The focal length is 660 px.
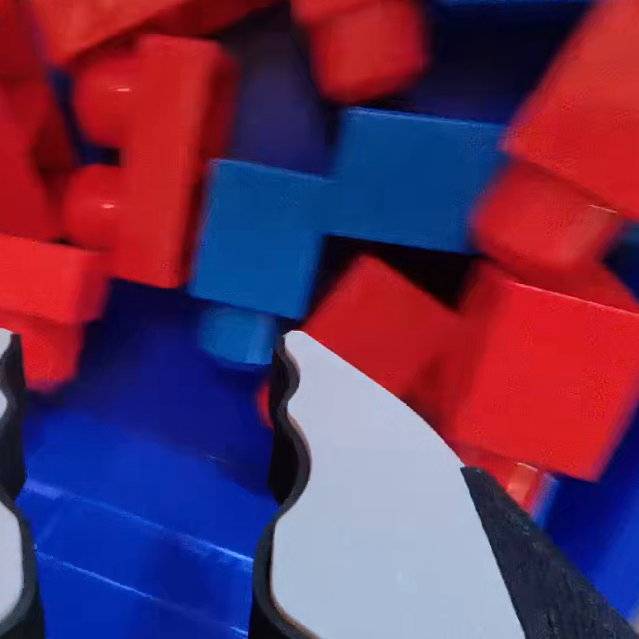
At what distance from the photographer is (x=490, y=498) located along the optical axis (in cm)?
9.4

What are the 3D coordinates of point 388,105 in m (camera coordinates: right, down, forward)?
(0.016, -0.060, 0.209)

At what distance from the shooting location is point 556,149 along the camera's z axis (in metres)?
0.156

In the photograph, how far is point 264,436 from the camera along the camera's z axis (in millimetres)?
228

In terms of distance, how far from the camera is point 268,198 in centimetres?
18.1

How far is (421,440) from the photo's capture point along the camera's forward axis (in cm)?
10.3

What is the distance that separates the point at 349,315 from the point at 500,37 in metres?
0.086

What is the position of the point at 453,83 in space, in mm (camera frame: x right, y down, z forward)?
(33, -64, 209)

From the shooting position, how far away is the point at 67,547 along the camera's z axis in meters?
0.161

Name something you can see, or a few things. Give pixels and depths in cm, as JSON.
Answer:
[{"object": "mega blocks", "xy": [129, 72], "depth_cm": 17.6}, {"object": "blue block", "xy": [267, 226], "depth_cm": 18.2}]

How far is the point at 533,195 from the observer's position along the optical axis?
162mm

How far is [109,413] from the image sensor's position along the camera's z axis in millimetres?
225
